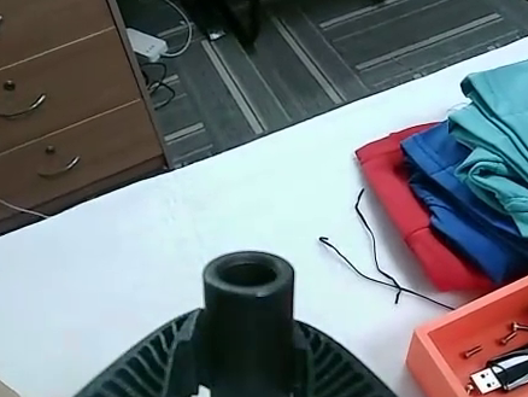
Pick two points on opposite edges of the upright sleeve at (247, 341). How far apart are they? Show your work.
True size ≈ 2.2 cm
Edges: (202, 340), (294, 343)
Size in pixels = √((294 − 202)² + (343 − 340)²) = 92 px
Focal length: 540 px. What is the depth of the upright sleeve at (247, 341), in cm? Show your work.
Depth = focal length × true size ÷ size in pixels = 540 × 2.2 ÷ 92 = 12.9 cm
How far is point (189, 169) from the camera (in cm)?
44.4
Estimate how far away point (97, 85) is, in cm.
113.3
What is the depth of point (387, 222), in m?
0.391
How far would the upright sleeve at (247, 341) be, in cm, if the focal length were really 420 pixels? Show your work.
Depth = focal length × true size ÷ size in pixels = 420 × 2.2 ÷ 92 = 10.0 cm
